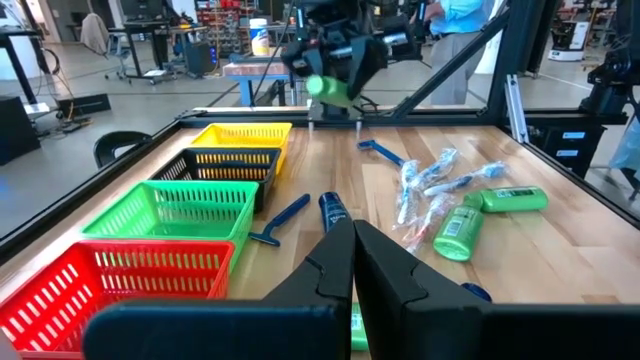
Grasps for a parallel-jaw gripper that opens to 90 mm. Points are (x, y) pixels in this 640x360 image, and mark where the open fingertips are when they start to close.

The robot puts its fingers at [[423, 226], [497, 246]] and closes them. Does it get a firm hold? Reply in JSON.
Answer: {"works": true}

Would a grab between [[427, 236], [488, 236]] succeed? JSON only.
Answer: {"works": true}

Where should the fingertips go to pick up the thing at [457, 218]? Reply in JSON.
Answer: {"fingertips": [[432, 227], [487, 244]]}

